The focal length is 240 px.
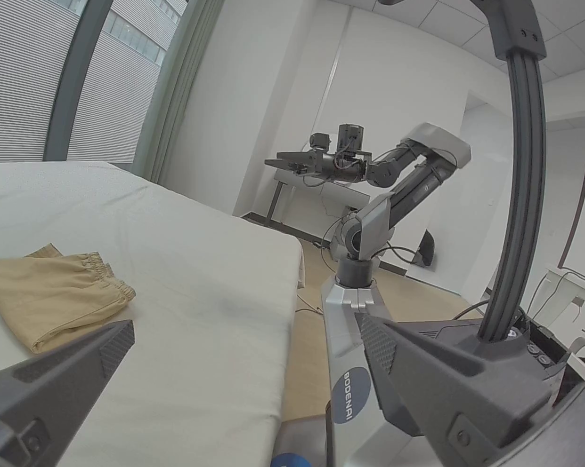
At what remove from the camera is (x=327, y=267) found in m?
2.459

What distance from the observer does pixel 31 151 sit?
0.847 m

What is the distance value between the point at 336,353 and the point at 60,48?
1849mm

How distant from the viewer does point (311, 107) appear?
2554mm

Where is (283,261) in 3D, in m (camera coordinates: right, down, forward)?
(-0.036, 0.114, 1.010)

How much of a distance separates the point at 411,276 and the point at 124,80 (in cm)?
390.5

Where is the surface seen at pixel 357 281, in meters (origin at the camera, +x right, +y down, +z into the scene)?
(0.152, 0.111, 0.569)

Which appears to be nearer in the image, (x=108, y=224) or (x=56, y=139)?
(x=108, y=224)

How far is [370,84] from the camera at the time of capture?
2490 mm

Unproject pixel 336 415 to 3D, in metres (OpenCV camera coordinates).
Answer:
(0.062, 0.227, 0.274)

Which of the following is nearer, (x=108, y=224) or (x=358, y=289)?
(x=358, y=289)

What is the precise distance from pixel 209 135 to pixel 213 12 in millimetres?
1195

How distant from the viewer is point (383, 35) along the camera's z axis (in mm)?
2325

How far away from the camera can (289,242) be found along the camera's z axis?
129.2 centimetres

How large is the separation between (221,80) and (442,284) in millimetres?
3891

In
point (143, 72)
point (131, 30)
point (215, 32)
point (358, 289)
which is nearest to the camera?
point (358, 289)

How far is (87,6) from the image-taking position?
2.314ft

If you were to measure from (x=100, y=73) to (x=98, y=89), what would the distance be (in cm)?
11.1

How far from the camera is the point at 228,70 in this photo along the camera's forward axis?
1833 mm

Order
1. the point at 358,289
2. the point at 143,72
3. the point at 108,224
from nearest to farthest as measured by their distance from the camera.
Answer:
the point at 358,289 < the point at 108,224 < the point at 143,72

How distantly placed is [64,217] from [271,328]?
703mm

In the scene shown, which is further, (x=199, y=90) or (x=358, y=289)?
(x=199, y=90)

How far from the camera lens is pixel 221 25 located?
170.0 cm
